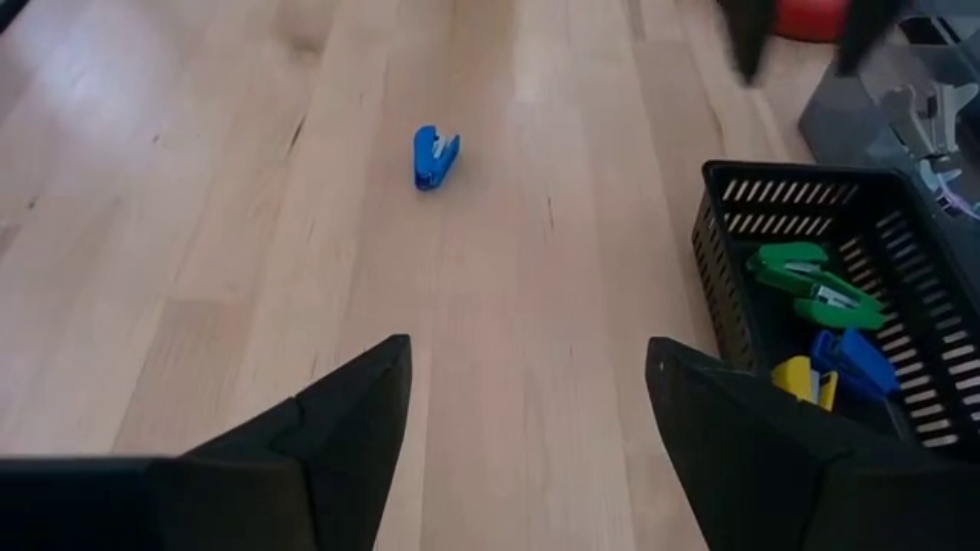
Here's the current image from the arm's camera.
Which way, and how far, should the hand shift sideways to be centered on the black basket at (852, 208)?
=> 19.4 cm to the right, approximately.
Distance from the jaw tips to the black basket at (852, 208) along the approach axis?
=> Roughly 17.7 cm.
